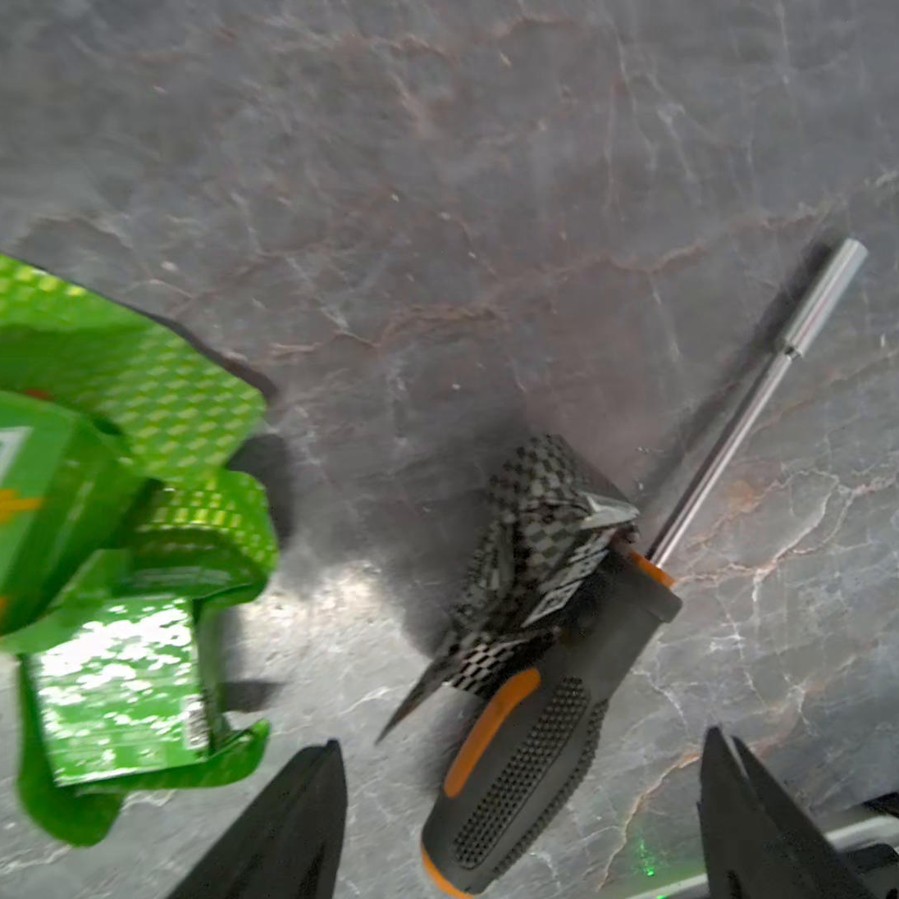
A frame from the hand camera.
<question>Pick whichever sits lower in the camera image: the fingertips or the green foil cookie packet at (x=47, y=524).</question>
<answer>the fingertips</answer>
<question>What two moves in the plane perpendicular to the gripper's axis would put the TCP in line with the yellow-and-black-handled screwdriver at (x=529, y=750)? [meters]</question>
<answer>0.003 m to the right, then 0.033 m down</answer>
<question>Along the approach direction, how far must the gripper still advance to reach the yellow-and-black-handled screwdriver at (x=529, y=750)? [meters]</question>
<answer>~0.034 m</answer>
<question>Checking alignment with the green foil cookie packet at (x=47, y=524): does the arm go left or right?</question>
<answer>left</answer>
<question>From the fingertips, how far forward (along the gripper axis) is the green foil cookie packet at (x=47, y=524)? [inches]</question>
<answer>~0.9 in</answer>
